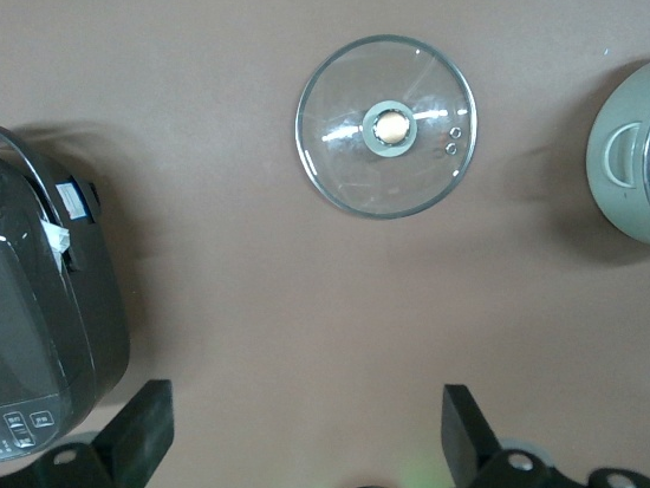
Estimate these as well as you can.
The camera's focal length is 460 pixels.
Q: Work out how far pixel (475, 357) is from the camera's viewpoint.
A: About 26.2 in
Q: Let me check the distance from pixel (12, 117) to pixel (501, 196).
A: About 26.4 in
Q: Who is nearer to the camera, pixel (571, 24) or pixel (188, 384)?
A: Pixel (571, 24)
Q: I want to know how far pixel (12, 117) is from the camera.
A: About 24.4 in
Q: Give me the depth of pixel (379, 46).
A: About 23.2 in
